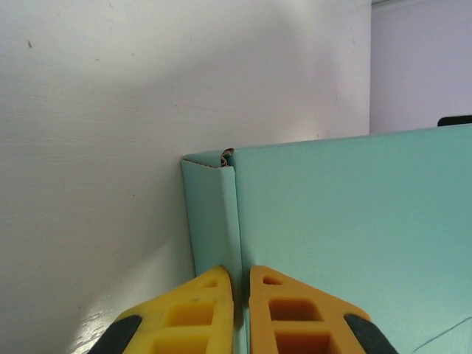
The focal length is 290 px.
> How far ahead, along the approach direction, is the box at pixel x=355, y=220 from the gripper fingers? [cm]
It's 2.4cm.
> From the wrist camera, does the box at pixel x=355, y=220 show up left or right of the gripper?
From what I can see, right.
